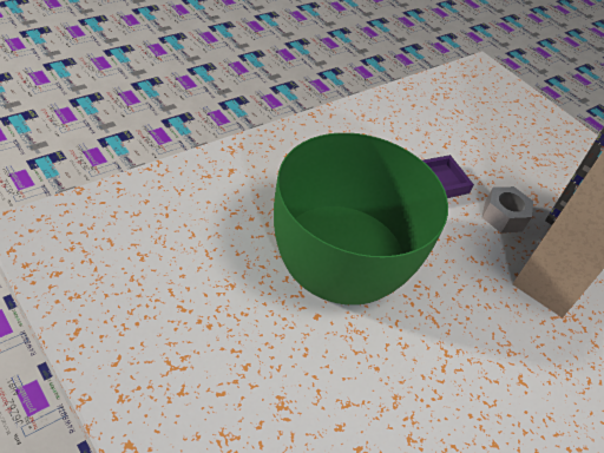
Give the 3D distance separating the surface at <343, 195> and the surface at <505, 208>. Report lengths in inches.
5.8 in
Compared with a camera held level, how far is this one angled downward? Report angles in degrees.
47°
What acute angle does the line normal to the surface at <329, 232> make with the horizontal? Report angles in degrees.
90°
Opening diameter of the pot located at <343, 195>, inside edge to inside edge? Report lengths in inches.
5.0 in
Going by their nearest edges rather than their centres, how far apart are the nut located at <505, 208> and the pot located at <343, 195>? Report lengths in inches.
3.3 in
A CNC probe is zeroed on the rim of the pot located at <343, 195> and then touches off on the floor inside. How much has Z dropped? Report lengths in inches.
2.9 in
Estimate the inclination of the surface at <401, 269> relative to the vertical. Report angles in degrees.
3°
